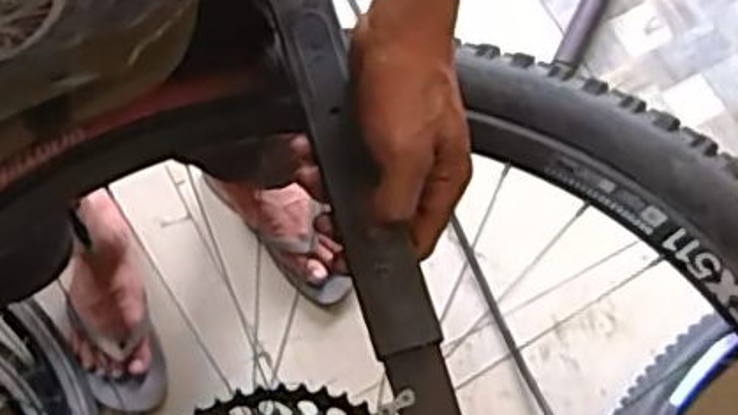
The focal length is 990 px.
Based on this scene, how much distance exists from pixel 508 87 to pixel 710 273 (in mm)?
176

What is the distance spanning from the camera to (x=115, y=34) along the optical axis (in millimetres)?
412

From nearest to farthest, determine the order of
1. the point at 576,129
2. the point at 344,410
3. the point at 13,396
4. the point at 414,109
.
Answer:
1. the point at 414,109
2. the point at 344,410
3. the point at 576,129
4. the point at 13,396

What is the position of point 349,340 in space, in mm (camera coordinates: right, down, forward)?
(-26, 178, 1330)

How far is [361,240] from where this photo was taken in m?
0.53

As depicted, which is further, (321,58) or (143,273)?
(143,273)

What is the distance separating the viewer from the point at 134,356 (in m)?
1.27

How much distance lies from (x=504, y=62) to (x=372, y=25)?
176 mm

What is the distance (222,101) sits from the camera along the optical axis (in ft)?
2.27

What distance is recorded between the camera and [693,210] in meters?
0.61

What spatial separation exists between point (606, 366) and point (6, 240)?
2.867ft

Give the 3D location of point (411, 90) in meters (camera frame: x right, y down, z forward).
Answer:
(0.021, -0.058, 0.490)

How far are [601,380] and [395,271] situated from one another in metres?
0.85

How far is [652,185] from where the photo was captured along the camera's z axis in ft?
2.03

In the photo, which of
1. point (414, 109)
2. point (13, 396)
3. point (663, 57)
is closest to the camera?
point (414, 109)

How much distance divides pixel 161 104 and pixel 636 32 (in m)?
0.98

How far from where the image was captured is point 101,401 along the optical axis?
49.21 inches

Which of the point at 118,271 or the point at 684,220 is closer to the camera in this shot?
the point at 684,220

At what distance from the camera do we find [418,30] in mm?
494

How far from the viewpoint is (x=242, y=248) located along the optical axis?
1.36 m

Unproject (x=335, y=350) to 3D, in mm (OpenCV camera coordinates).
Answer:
(-45, 192, 1327)

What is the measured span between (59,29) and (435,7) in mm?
196

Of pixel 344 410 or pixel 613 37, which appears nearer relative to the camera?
pixel 344 410
